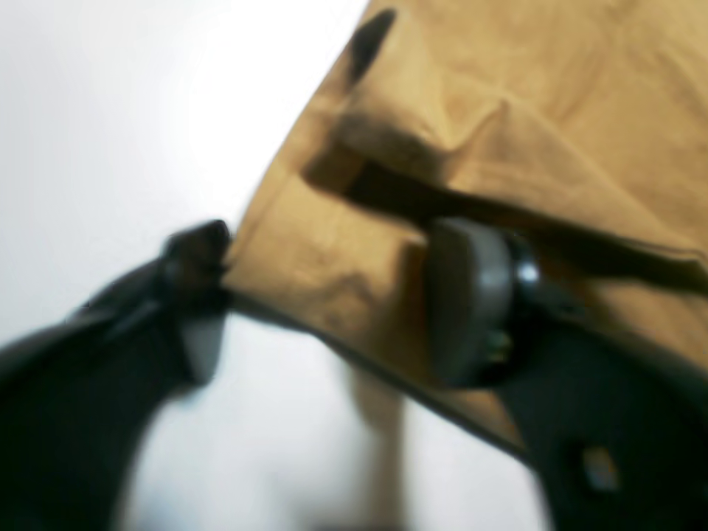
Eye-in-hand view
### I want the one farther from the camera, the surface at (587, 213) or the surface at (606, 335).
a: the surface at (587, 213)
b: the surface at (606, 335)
a: the surface at (587, 213)

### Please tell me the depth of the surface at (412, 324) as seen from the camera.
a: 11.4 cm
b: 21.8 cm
a: 11.4 cm

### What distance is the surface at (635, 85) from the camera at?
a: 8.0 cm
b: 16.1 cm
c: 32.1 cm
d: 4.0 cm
b: 16.1 cm

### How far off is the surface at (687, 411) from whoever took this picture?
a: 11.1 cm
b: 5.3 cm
b: 5.3 cm

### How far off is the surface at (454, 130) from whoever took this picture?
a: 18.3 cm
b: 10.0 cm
b: 10.0 cm

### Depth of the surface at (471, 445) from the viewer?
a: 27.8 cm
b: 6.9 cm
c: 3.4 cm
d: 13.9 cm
d: 13.9 cm

